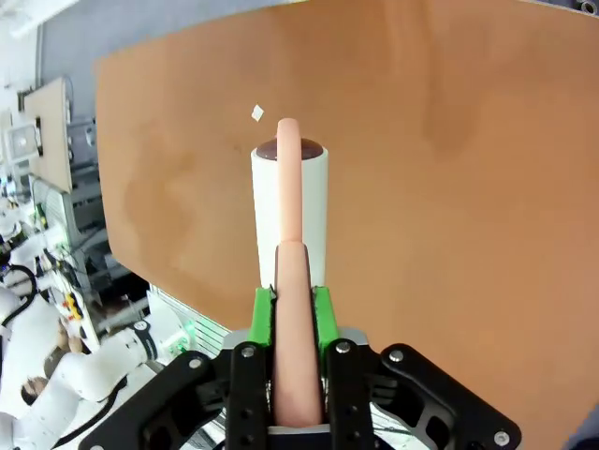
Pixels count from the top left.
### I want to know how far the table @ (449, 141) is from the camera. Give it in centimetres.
The depth is 34.6 cm.

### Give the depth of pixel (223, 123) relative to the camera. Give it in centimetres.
That's 52.7 cm.

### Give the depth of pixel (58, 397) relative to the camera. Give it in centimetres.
Roughly 63.3 cm.

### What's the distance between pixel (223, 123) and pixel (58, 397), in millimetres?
Close to 783 mm.

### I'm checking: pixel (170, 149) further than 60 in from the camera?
No

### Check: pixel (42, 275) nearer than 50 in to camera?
No

